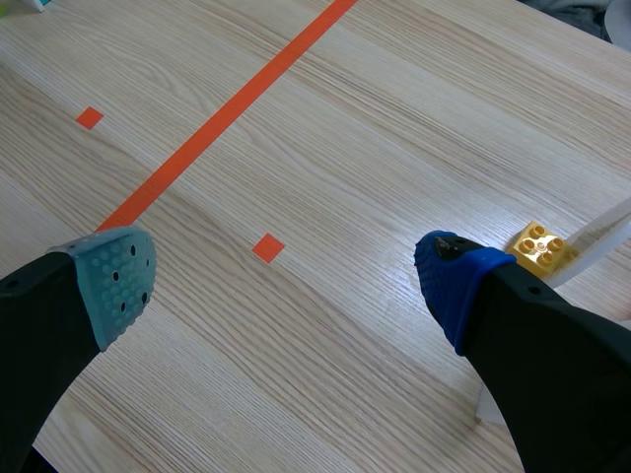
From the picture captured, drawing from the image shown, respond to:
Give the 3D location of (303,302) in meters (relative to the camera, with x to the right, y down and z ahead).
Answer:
(-0.014, 0.052, 0.301)

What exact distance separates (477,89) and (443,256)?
33.8cm

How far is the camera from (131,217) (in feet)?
1.065

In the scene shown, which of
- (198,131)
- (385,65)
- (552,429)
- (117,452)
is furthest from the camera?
(385,65)

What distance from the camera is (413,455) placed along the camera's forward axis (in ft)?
0.859

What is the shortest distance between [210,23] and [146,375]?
0.355 meters

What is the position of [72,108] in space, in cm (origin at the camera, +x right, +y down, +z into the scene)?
(-23.9, -12.1, 36.5)

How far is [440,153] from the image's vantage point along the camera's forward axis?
0.353 meters

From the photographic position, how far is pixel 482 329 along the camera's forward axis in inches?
3.73

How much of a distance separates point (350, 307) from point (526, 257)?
14.1 centimetres

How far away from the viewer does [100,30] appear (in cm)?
40.4

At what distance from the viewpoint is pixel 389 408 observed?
27.3 cm

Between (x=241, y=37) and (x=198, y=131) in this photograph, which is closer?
(x=198, y=131)

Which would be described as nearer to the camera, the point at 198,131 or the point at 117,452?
the point at 117,452

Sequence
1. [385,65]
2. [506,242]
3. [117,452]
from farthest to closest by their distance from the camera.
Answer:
[385,65] → [506,242] → [117,452]

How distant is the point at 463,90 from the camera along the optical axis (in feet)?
1.252

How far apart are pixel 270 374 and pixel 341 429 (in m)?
0.062

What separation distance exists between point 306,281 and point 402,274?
7.8cm

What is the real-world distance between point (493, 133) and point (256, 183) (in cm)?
22.6

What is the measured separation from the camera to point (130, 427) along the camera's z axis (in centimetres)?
26.6

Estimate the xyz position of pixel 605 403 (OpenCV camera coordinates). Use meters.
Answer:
(0.045, 0.027, 0.061)

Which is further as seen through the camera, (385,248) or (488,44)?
(488,44)

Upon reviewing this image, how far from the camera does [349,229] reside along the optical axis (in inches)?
12.75
